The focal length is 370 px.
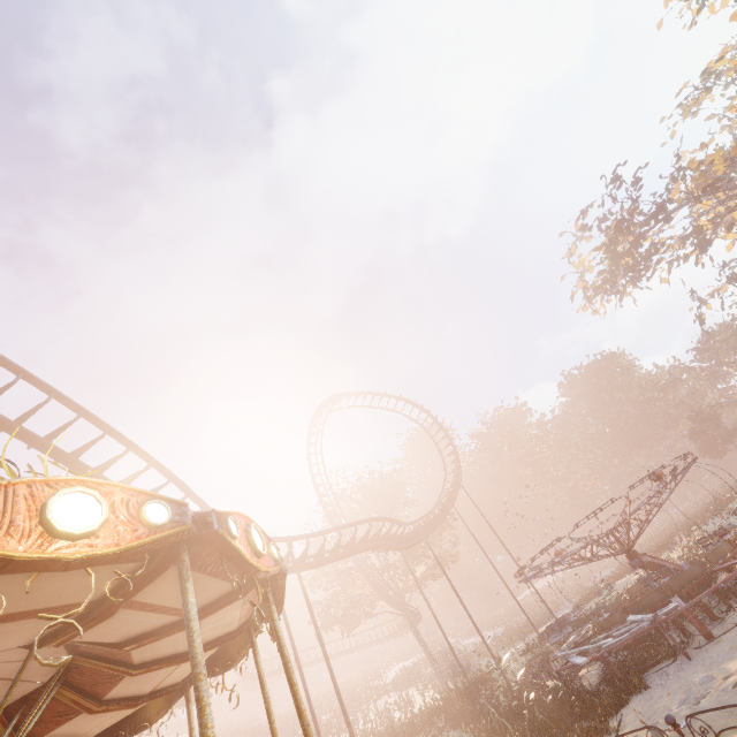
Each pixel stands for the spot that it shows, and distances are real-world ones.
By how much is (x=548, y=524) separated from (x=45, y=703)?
265ft

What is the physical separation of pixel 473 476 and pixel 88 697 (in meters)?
79.5

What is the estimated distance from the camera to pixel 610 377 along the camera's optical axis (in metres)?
66.5

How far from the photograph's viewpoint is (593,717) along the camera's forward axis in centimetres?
1010

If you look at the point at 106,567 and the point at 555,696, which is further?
the point at 555,696

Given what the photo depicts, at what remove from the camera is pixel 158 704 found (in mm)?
6578

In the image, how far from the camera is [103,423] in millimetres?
12055

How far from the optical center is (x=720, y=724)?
22.1ft

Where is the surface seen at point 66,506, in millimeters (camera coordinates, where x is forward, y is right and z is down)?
(2625, -2153, 980)

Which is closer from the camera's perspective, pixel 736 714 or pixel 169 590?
pixel 169 590

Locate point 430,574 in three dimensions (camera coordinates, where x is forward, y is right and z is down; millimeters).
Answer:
(36188, 6050, 20186)

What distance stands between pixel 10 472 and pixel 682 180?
2175 inches

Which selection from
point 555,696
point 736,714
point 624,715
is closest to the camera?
point 736,714

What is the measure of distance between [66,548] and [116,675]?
13.7ft

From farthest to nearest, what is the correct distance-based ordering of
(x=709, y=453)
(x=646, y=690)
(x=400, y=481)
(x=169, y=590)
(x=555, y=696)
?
(x=709, y=453), (x=400, y=481), (x=555, y=696), (x=646, y=690), (x=169, y=590)

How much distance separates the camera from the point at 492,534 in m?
71.2

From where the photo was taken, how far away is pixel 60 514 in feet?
8.43

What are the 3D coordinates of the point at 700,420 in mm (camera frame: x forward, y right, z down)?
(47469, 42796, 6749)

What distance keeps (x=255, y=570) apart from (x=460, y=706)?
24.1 meters

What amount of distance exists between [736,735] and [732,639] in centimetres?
505

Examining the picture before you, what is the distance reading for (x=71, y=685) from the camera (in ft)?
16.7

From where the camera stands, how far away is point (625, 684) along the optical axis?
36.0ft

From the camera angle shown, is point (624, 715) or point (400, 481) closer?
point (624, 715)
